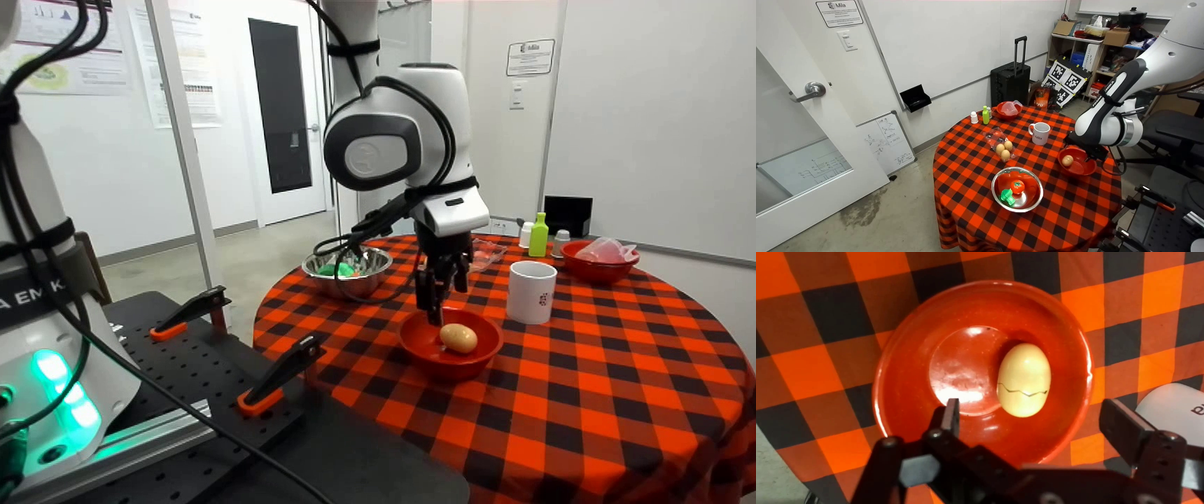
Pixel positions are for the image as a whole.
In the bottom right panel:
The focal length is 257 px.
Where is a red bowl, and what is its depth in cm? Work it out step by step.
Position in the image: (906, 374)
Edges: (886, 346), (1090, 389)
Size in pixels = √((1090 − 886)² + (389 − 346)²) = 208 px
Real size ≈ 15.6 cm
Distance from the camera = focal length × real size ÷ size in pixels = 257 × 15.6 ÷ 208 = 19.3 cm
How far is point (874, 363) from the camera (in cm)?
22.1
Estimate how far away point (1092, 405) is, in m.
0.28
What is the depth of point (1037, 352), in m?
0.21
